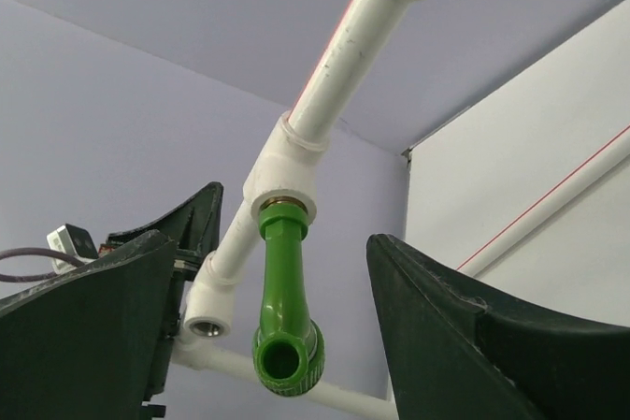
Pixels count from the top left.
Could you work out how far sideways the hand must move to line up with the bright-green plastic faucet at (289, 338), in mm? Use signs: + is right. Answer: 8
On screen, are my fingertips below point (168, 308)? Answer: no
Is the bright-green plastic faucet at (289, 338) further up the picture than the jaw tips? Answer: no
